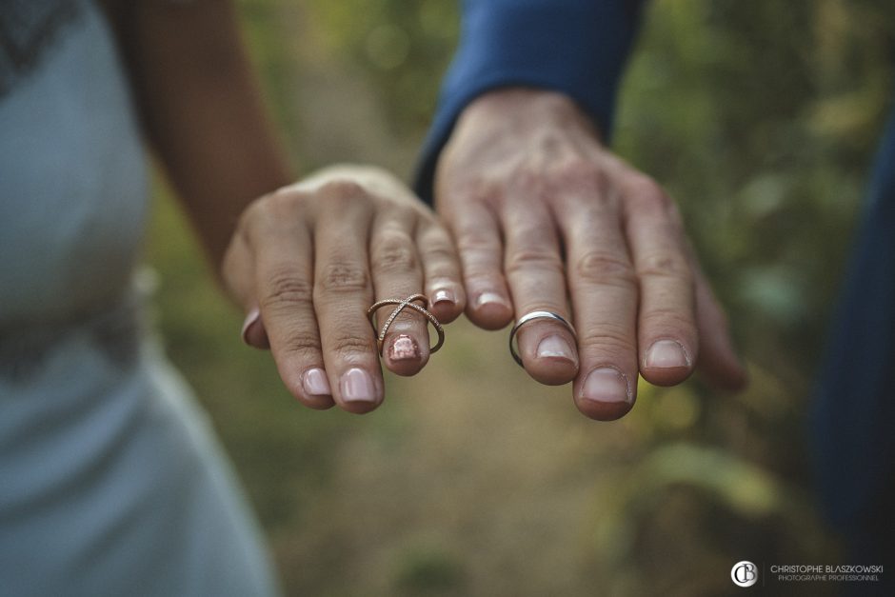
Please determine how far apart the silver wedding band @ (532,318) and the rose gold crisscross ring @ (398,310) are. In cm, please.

Roughly 4 cm in a straight line.

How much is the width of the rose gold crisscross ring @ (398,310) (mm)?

I'd estimate 19 mm.

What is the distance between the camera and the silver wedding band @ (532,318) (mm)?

Depth: 310 mm.

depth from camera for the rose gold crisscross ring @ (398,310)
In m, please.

Estimated at 0.31 m.

